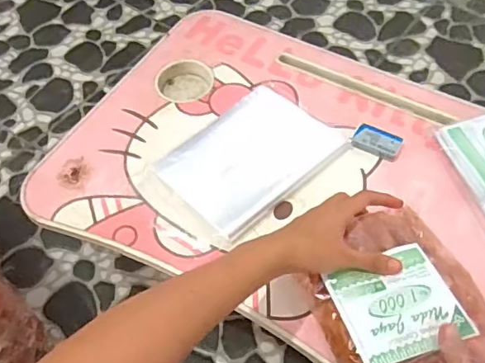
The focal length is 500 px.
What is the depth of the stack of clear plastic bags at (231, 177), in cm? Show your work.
Endpoints: (171, 222), (303, 110)
Real size ≈ 20.0 cm
Apparent size = √((303 - 171)² + (222 - 110)²) = 173 px
Distance from the camera = focal length · real size / apparent size = 500 · 20.0 / 173 = 57.8 cm
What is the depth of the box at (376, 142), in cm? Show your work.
Endpoints: (353, 134), (399, 152)
Real size ≈ 5.7 cm
Apparent size = √((399 - 353)² + (152 - 134)²) = 49 px
Distance from the camera = focal length · real size / apparent size = 500 · 5.7 / 49 = 58.2 cm
